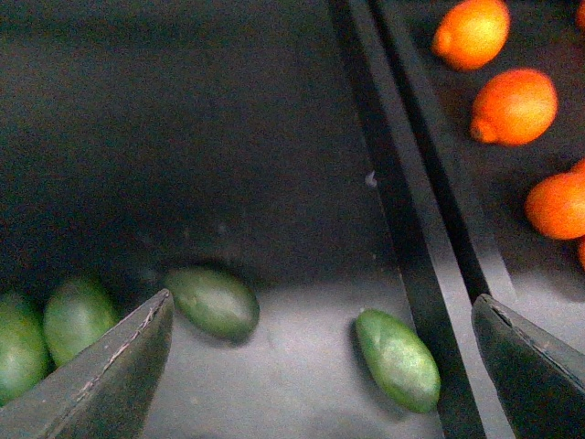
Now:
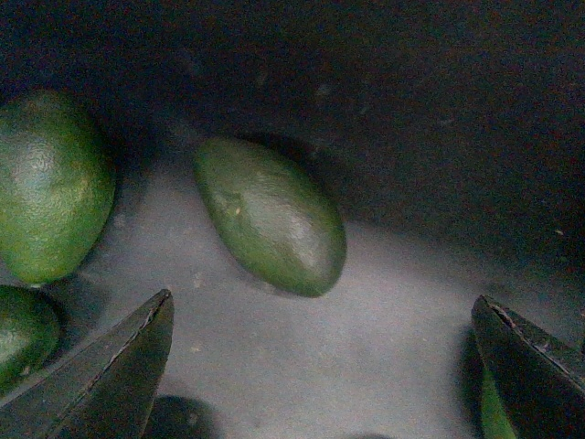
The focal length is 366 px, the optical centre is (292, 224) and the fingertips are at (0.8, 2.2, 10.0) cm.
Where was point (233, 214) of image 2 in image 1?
[193, 304]
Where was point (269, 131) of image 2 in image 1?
[199, 257]
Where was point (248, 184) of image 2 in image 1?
[196, 286]
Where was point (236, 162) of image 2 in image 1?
[187, 278]
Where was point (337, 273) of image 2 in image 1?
[257, 318]
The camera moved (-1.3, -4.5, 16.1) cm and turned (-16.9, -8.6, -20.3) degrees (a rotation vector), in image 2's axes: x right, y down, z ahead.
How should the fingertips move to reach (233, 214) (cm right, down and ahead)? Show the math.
In image 1: (193, 304)
Lens distortion: small
Without the rotation = (193, 304) rotated by (16.9, 8.6, 20.3) degrees = (248, 168)
Parallax in y = 168 − 214 = -46 px
Pixels from centre = 168 − 224 = -56 px
Depth = (focal length × move down − pixels from centre × move ahead) / parallax = (366 × (-4.5) − (-56) × 16.1) / (-46) = (-1647 − (-901.6)) / (-46) = -745.4 / (-46) = 16.2 cm
Right of the camera = (x − centre x) × depth / focal length = (233 − 292) × 16.2 / 366 = -2.6 cm
Down from the camera = (y − centre y) × depth / focal length = (214 − 224) × 16.2 / 366 = -0.4 cm
Offset = (right, down, depth) − fingertips = (-2.6, -0.4, 16.2) − (0.8, 2.2, 10.0) = (-3.4, -2.6, 6.2) cm
Between the fingers? no
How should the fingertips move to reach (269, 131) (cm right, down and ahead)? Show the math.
In image 1: (199, 257)
Lens distortion: small
Without the rotation = (199, 257) rotated by (16.9, 8.6, 20.3) degrees = (267, 125)
Parallax in y = 125 − 131 = -6 px, too small to triangulate
Estimated depth ≈ 21.4 cm
Right of the camera = (x − centre x) × depth / focal length = (269 − 292) × 21.4 / 366 = -1.3 cm
Down from the camera = (y − centre y) × depth / focal length = (131 − 224) × 21.4 / 366 = -5.4 cm
Offset = (right, down, depth) − fingertips = (-1.3, -5.4, 21.4) − (0.8, 2.2, 10.0) = (-2.1, -7.6, 11.4) cm
Between the fingers? no
